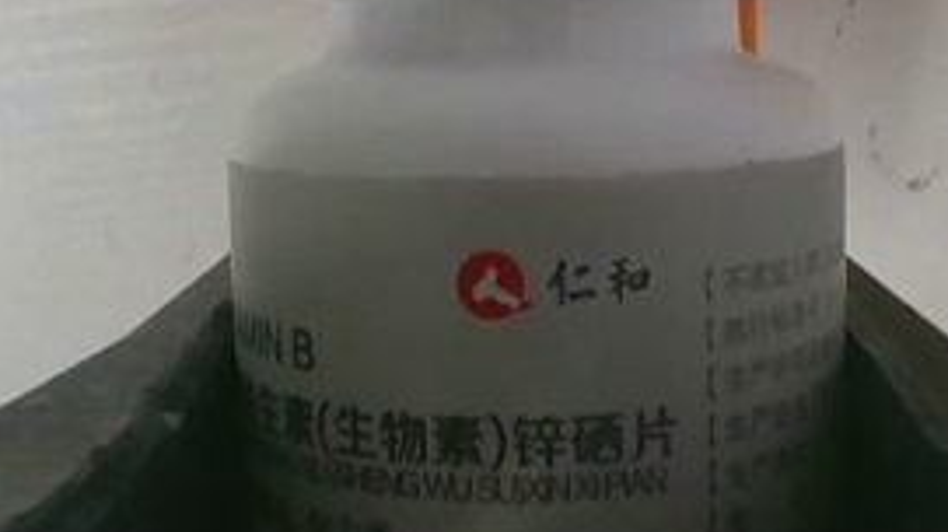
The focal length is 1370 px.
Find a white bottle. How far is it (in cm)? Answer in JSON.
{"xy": [536, 222], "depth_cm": 9.2}
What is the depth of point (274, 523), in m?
0.101
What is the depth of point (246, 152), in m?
0.102
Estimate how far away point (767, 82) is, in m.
0.104
